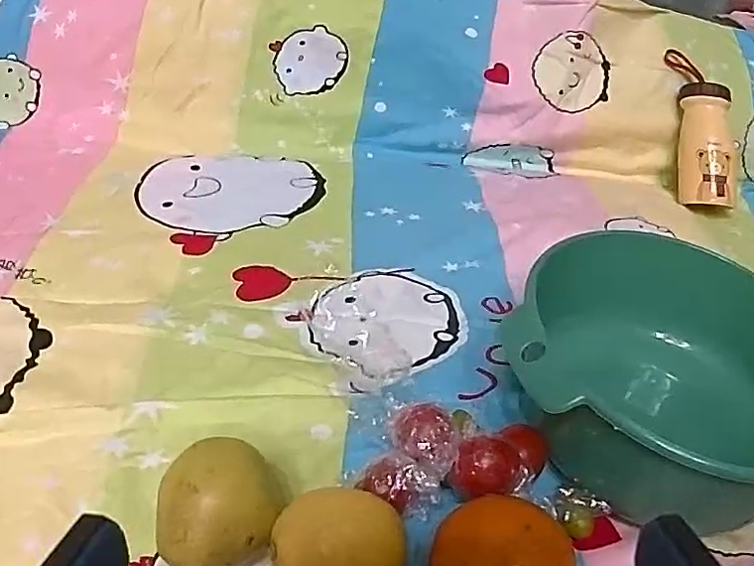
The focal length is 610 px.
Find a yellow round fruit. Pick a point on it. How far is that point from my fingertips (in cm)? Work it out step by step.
Where the fingertips would meet: pixel (388, 504), depth ~ 13.1 cm
Yellow round fruit: pixel (339, 537), depth ~ 23.4 cm
Ahead = object depth - fingertip depth = 23.4 - 13.1 = 10.3 cm
Right of the fingertips ~ -2.0 cm
Down from the fingertips ~ 4.2 cm
Total distance = sqrt(ahead**2 + right**2 + down**2) = sqrt(10.3**2 + (-2.0)**2 + 4.2**2) = 11.3 cm
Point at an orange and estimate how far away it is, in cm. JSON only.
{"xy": [499, 555], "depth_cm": 23.1}
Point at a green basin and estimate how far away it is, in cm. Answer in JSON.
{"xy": [687, 389], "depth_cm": 37.9}
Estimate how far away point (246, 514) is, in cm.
24.0
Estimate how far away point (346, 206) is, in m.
0.510
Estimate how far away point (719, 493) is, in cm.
24.2
